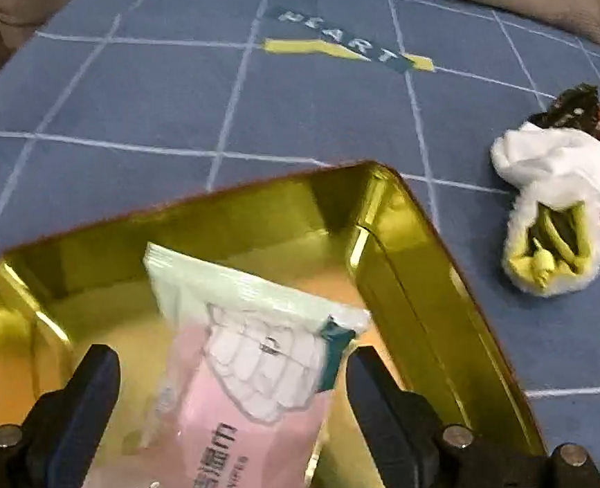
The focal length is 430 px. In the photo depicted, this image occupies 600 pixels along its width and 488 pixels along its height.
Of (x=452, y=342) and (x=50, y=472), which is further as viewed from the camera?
(x=452, y=342)

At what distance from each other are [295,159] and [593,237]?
0.569ft

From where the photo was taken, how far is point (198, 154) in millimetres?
245

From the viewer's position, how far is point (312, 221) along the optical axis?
19.5cm

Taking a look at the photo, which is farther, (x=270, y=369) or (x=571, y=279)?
(x=571, y=279)

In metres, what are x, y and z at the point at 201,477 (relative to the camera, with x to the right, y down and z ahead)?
(-0.028, 0.073, 0.116)

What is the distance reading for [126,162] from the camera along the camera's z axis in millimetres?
236

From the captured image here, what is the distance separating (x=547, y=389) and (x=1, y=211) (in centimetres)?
31.8

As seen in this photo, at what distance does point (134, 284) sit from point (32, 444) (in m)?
0.12

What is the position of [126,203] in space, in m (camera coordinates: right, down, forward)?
(-0.095, -0.022, 0.220)

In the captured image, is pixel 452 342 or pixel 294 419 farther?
pixel 452 342

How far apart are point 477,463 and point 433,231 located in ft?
0.35

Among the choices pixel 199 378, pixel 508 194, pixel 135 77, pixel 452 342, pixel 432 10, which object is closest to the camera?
pixel 199 378

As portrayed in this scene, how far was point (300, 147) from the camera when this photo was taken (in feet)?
0.83

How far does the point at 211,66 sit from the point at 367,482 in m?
0.28

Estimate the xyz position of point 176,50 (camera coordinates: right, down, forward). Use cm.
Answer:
(-9.4, -15.5, 30.4)

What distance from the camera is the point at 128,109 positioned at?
0.26m

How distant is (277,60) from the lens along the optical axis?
0.30 metres

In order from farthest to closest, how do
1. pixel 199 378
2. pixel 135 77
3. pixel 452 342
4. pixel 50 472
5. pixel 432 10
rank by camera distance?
pixel 432 10, pixel 135 77, pixel 452 342, pixel 199 378, pixel 50 472

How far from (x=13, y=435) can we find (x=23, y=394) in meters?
0.09

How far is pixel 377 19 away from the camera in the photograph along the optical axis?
0.35 m

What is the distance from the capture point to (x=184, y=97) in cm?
27.2

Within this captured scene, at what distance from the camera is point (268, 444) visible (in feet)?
0.42
